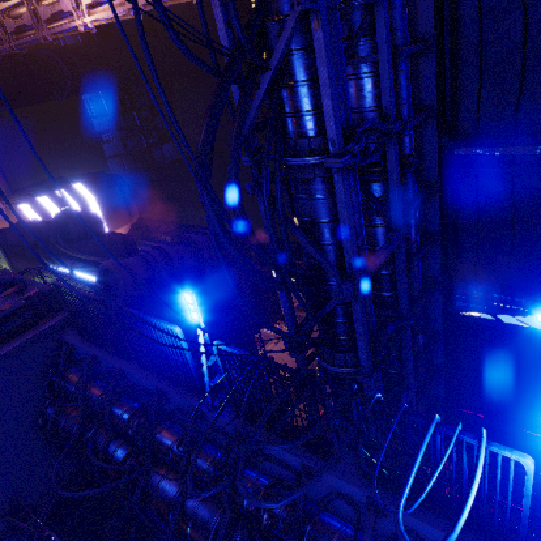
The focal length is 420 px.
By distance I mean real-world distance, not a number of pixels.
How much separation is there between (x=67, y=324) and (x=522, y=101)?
52.0ft

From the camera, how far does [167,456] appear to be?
1163 centimetres

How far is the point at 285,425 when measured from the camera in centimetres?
967

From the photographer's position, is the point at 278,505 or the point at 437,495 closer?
the point at 278,505

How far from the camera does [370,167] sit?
9.55m

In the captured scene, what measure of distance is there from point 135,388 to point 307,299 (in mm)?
7140

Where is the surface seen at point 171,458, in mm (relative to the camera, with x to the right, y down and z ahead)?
(-2497, 4851, 11536)

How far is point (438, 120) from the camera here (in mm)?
9861

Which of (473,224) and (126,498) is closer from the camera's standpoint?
(473,224)

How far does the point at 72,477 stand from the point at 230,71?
1862 centimetres

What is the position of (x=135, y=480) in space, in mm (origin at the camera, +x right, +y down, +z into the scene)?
(-3682, 5797, 12453)

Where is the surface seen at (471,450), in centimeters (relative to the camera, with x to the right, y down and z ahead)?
(411, 362, 836)

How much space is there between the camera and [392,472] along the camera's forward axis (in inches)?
326

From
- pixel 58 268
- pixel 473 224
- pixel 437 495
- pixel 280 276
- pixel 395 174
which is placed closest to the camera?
pixel 437 495

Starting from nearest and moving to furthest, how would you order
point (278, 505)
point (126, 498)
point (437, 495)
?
point (278, 505), point (437, 495), point (126, 498)

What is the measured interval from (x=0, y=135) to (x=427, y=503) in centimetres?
9147

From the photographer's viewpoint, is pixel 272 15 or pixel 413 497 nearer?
pixel 272 15

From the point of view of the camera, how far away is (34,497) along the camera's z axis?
53.3ft

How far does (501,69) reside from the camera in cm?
882

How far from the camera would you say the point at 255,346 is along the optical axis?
31.7 meters

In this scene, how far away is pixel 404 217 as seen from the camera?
33.5ft

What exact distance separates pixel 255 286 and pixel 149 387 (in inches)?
717

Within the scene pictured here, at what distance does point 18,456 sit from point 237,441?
387 inches
